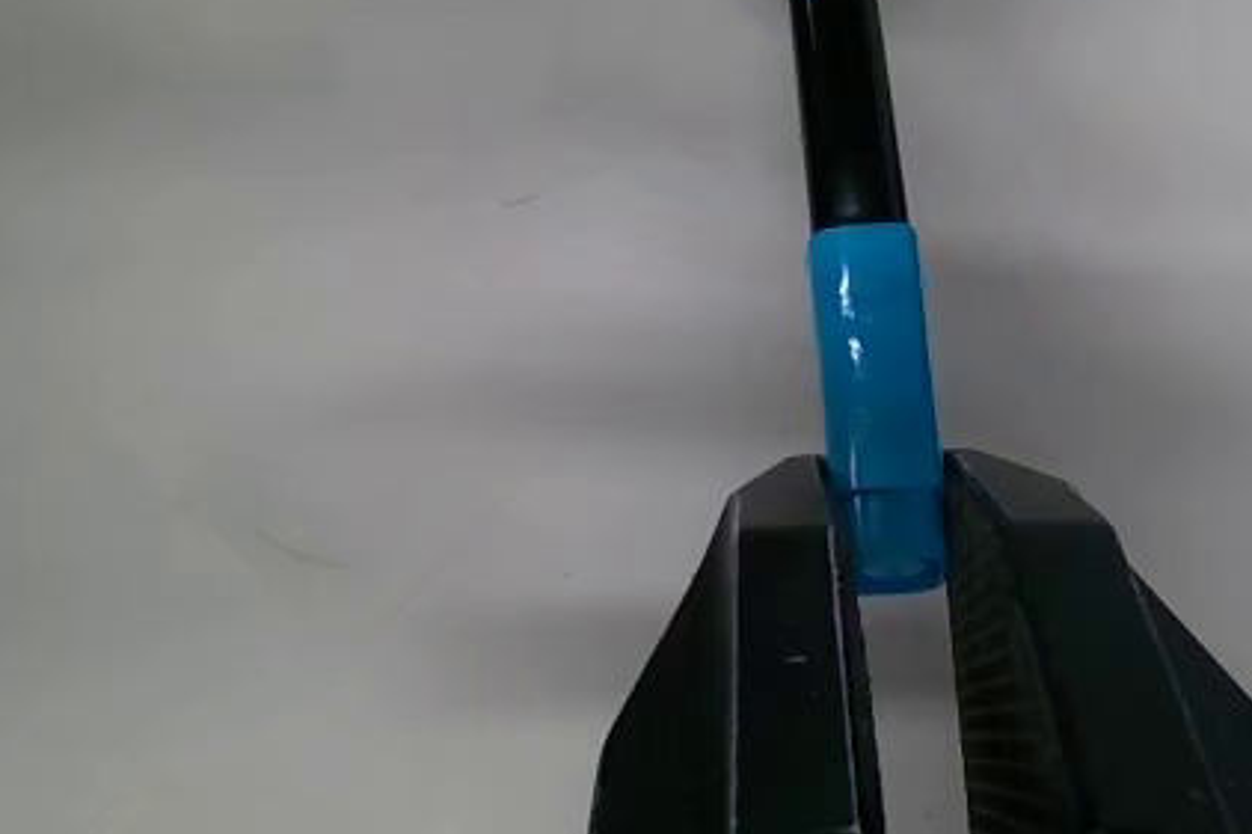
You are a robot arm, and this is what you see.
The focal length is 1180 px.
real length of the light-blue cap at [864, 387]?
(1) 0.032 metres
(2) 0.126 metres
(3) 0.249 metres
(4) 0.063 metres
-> 1
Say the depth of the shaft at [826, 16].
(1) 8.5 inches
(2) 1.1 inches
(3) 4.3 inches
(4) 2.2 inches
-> 3
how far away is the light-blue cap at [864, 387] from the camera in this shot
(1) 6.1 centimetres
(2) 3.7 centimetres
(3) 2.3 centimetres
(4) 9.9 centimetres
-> 4
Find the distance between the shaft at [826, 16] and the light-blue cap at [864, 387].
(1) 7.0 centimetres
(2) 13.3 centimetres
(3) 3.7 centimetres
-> 3
